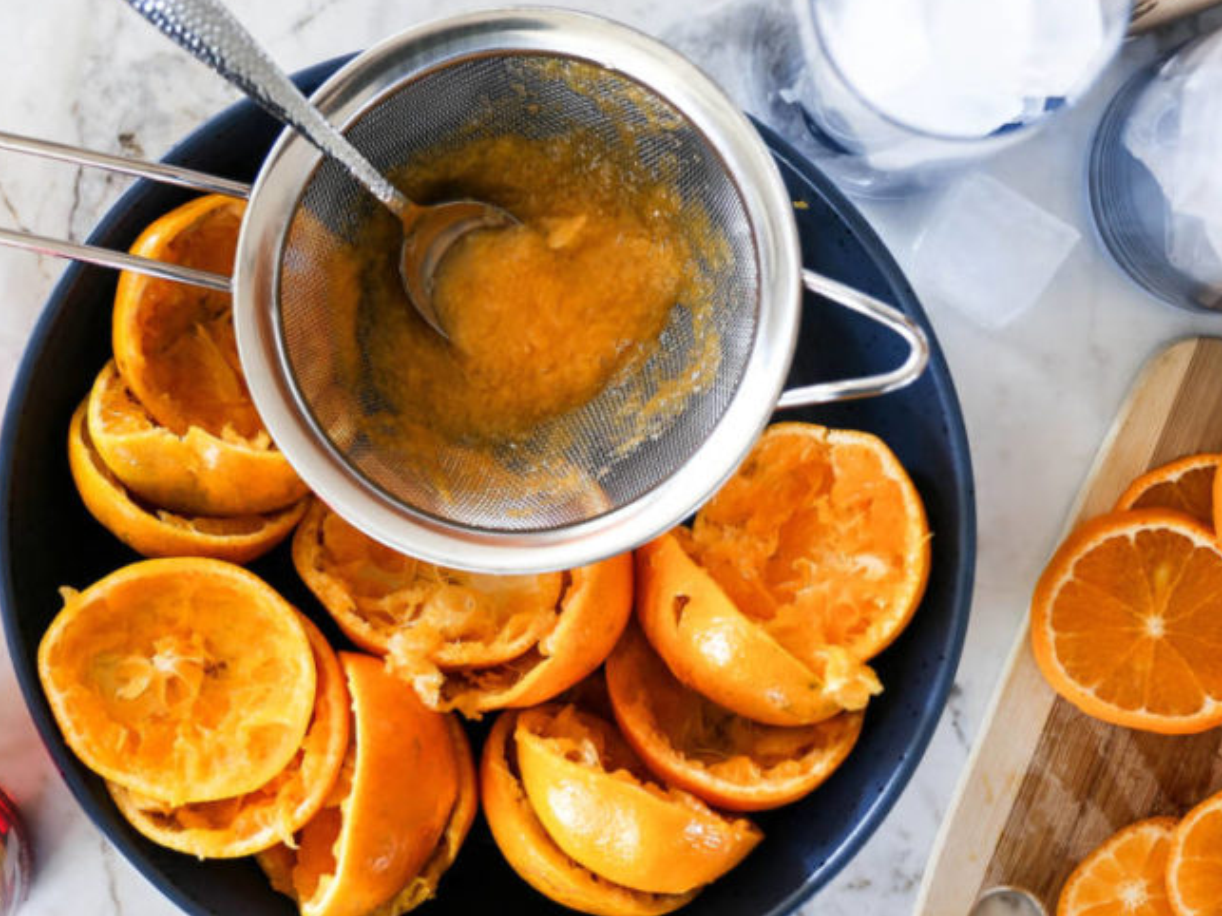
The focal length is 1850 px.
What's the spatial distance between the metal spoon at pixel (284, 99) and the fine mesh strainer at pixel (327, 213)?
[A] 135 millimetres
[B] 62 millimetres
B
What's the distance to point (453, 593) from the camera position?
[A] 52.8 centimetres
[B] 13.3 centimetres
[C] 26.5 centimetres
A
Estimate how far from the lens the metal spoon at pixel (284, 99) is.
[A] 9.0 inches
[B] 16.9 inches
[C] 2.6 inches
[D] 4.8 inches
B
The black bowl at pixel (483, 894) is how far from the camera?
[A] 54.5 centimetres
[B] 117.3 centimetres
A
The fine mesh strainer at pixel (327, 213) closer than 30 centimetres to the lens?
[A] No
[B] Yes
A
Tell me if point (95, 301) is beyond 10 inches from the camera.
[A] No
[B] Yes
B
